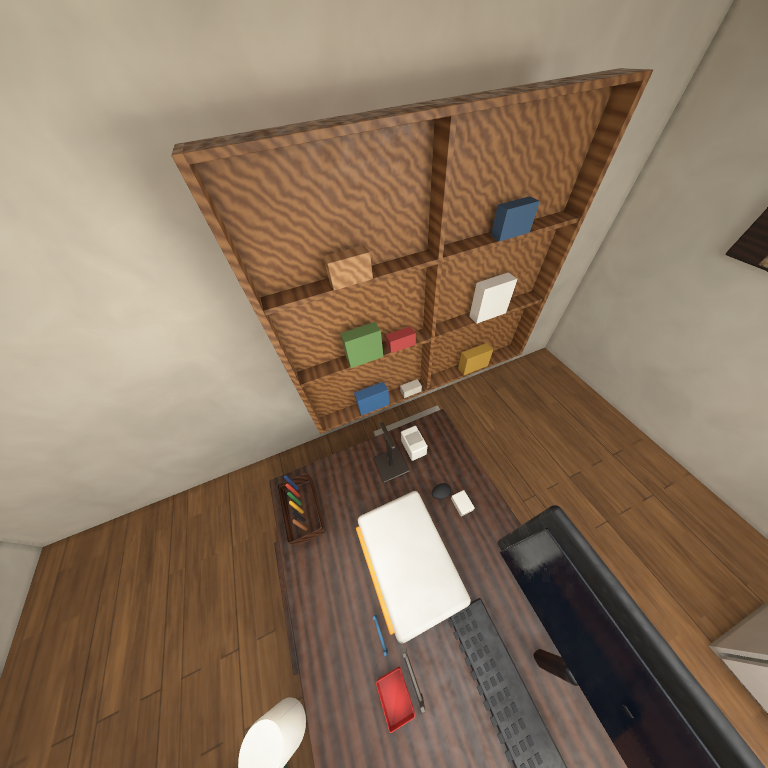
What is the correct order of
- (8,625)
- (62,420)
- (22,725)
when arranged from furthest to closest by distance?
(8,625) → (22,725) → (62,420)

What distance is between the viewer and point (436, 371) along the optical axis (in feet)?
6.998

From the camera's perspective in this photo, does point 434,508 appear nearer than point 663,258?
Yes

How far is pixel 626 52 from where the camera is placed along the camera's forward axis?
1462 mm

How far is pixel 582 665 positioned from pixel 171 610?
2.734m

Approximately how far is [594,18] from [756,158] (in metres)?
1.267

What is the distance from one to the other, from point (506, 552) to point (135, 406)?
233.6 cm

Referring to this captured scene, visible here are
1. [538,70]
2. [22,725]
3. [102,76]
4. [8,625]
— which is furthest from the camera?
[8,625]

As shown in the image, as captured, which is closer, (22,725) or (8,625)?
(22,725)

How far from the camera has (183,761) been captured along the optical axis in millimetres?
1671

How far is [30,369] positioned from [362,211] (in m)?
1.887

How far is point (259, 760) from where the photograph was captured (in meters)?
0.989

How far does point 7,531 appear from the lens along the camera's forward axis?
2.177 m

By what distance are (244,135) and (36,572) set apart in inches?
149.89

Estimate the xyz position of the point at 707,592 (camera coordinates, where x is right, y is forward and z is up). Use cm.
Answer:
(232.7, 197.8, -150.0)

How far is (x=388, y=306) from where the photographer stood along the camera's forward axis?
1490 mm

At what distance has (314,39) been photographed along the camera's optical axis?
1.022 m

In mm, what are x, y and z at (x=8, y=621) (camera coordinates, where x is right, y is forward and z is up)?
(-2868, 2101, -1814)

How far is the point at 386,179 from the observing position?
104.7cm

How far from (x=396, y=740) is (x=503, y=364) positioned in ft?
10.457

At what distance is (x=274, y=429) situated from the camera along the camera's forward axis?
101.35 inches

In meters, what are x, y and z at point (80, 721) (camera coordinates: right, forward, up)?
(-1.989, 1.803, -2.212)

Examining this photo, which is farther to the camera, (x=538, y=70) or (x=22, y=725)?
(x=22, y=725)
